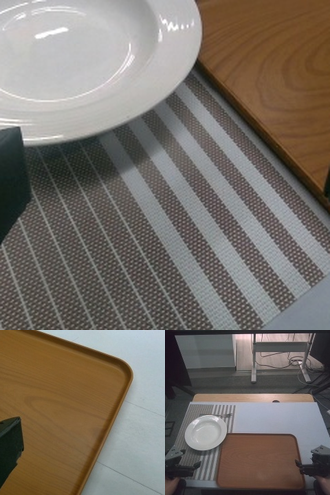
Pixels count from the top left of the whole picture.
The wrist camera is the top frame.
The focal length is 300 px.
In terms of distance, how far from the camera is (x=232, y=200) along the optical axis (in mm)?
184

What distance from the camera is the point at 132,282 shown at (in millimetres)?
156

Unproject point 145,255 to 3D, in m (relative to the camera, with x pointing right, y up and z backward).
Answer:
(-0.011, -0.049, -0.163)

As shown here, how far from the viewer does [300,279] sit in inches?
6.49

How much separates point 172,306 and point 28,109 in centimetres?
15.0

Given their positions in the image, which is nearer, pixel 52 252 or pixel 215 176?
pixel 52 252

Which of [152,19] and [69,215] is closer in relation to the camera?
[69,215]

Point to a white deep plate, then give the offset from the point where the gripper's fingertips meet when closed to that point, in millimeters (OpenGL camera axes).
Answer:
(37, 62), offset (-96, 71, -109)

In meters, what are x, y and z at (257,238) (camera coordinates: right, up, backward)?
(0.054, -0.043, -0.174)

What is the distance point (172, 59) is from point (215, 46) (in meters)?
0.070

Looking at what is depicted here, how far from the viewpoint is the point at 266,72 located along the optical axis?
23.6 centimetres

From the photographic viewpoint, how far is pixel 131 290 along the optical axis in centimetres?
15.4

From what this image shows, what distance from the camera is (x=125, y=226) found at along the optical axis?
0.558ft

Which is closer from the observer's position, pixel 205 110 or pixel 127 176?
pixel 127 176

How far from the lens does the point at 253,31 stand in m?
0.259

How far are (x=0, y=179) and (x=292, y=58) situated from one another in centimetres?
24.3

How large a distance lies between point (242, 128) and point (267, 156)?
26 mm

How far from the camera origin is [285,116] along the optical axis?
0.216m

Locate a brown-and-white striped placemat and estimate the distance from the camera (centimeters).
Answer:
(176,227), 17.3 centimeters
